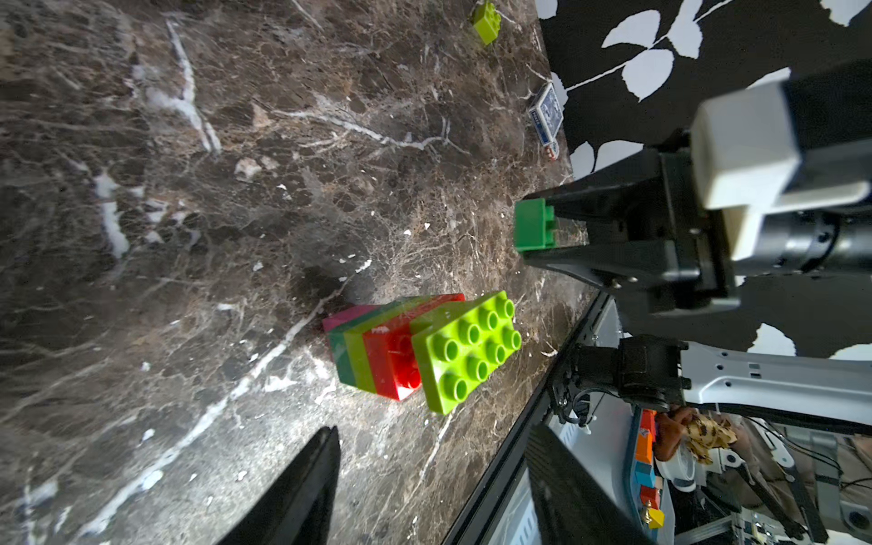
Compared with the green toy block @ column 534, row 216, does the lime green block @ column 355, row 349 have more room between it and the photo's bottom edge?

No.

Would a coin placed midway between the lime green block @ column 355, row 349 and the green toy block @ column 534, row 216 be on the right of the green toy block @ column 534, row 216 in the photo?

No.

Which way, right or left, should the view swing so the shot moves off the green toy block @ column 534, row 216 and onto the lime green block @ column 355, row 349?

Left.

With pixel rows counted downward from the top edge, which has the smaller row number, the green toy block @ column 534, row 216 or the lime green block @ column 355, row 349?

The green toy block.

